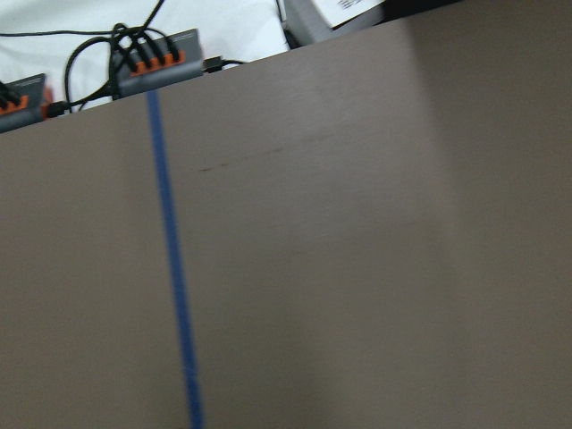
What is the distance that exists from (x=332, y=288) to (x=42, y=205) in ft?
0.787

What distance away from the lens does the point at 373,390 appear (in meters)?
0.281

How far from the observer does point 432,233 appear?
29.5 centimetres

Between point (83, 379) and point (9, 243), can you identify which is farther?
point (9, 243)

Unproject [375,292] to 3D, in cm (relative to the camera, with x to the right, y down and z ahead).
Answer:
(6.3, 5.6, 29.2)

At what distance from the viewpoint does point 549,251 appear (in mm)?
285

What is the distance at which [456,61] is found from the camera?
0.317 meters

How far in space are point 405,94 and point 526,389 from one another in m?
0.222

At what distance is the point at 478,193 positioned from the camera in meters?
0.297

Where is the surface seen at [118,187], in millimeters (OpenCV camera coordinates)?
(-134, -21, 328)

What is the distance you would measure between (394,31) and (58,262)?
320mm

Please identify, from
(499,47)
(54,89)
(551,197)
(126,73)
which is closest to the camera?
(551,197)

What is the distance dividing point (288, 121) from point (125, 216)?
5.80 inches

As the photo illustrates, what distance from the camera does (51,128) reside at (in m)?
0.343

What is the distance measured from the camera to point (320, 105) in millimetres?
322

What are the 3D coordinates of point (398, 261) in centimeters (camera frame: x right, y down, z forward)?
(7.9, 3.4, 29.4)

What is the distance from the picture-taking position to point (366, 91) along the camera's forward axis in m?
0.320

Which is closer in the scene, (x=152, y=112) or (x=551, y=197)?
(x=551, y=197)

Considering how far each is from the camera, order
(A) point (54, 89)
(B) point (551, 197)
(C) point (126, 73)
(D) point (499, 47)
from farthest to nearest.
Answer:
(A) point (54, 89) > (C) point (126, 73) > (D) point (499, 47) > (B) point (551, 197)

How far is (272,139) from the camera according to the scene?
0.322 m

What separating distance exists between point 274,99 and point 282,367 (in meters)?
0.202

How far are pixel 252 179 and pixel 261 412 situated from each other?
0.549 ft
